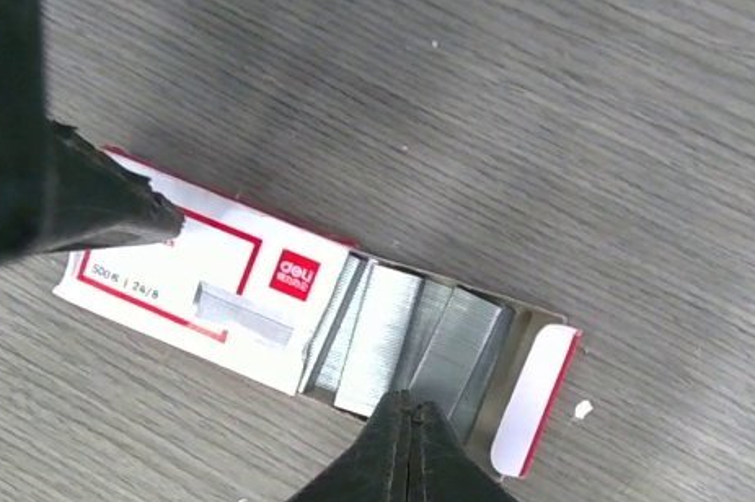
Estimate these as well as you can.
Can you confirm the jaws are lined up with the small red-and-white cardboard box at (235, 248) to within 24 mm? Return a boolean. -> False
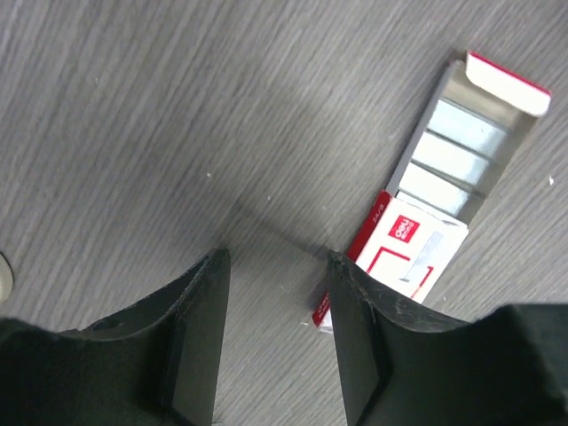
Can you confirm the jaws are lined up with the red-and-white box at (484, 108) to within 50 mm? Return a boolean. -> False
